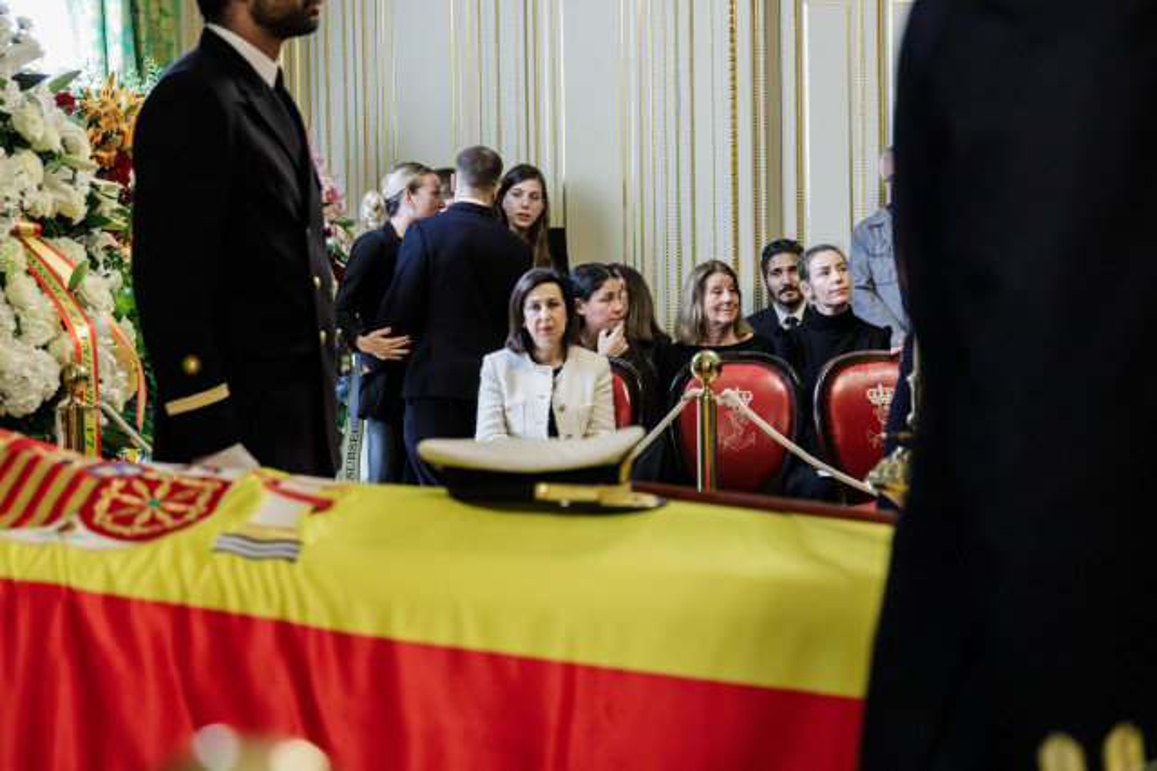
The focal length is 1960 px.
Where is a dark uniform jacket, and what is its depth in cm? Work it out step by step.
Position in the image: (232, 268)
Edges: (203, 33), (265, 464)
Apparent size = √((265 − 203)² + (464 − 33)²) = 435 px
Actual size ≈ 94.6 cm
Distance from the camera = focal length × actual size ÷ apparent size = 1960 × 94.6 ÷ 435 = 426.2 cm
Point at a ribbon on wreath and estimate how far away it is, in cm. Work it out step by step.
Position in the image: (69, 315)
Edges: (35, 223), (98, 455)
Apparent size = √((98 − 35)² + (455 − 223)²) = 240 px
Actual size ≈ 60.1 cm
Distance from the camera = focal length × actual size ÷ apparent size = 1960 × 60.1 ÷ 240 = 490.8 cm
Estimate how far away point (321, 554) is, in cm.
362.1
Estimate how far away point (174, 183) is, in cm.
416.8
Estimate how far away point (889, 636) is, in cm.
315.3
